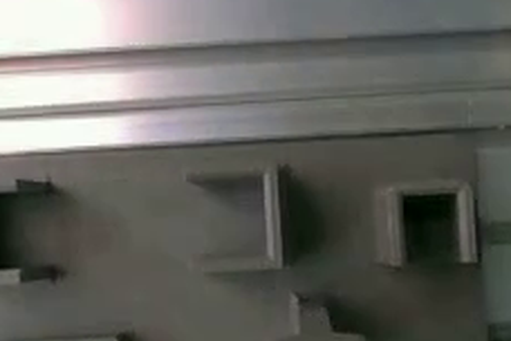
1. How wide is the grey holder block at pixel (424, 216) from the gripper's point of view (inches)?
1.3 inches
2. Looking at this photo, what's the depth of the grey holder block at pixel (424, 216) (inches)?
13.5 inches
